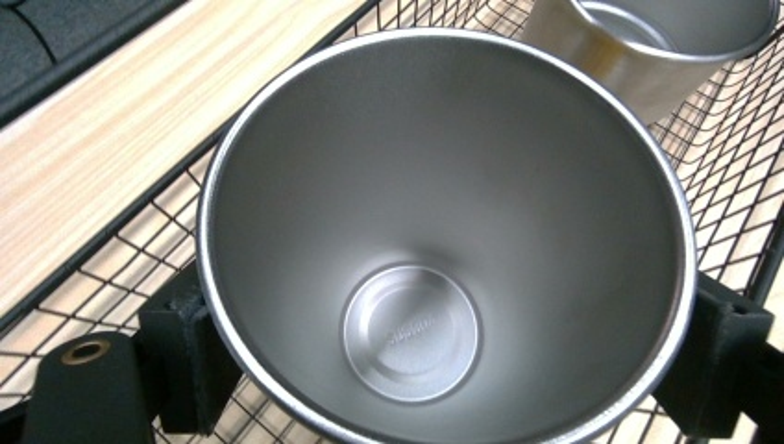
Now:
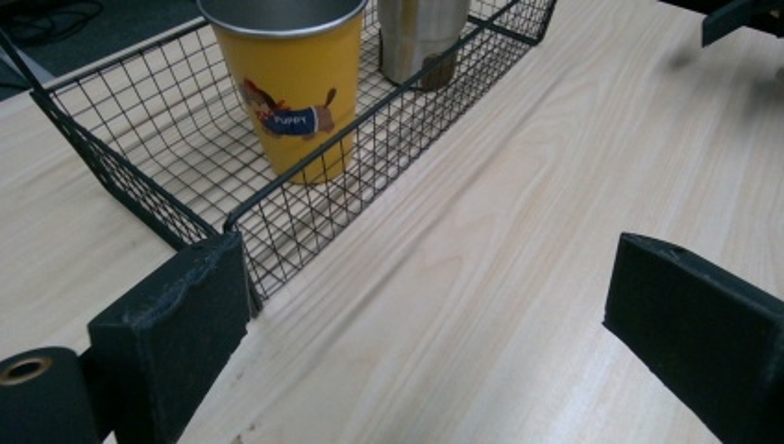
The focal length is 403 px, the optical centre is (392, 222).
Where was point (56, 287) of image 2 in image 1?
out of view
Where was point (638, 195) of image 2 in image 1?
out of view
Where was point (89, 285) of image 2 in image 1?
out of view
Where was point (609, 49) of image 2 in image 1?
out of view
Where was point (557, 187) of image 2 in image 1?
out of view
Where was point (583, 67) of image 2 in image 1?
out of view
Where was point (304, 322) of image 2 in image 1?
out of view
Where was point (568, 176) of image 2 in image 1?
out of view
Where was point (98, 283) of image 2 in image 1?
out of view
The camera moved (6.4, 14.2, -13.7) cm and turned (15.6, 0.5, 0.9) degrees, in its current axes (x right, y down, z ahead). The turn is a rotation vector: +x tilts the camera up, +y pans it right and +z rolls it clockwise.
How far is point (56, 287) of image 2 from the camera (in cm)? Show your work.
Match in image 1: out of view, so can't triangulate
Depth ≈ 22.3 cm
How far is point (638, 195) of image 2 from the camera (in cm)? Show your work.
Match in image 1: out of view, so can't triangulate
Depth ≈ 28.1 cm
